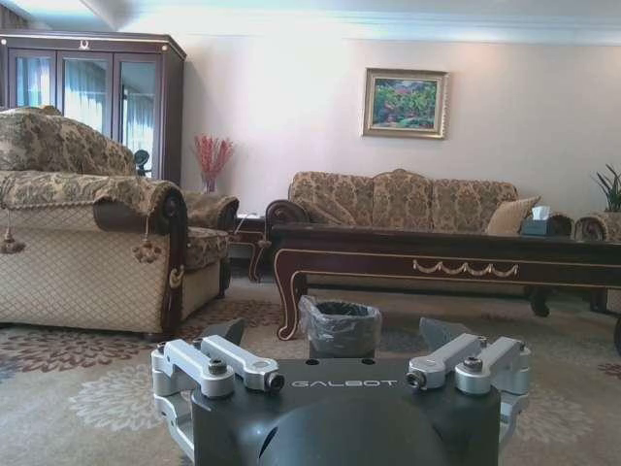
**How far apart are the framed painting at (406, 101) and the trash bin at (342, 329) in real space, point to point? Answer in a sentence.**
A straight line from the framed painting at (406, 101) to the trash bin at (342, 329) would be 10 feet long.

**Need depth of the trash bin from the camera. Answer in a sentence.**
The range from the camera to the trash bin is 4 feet.

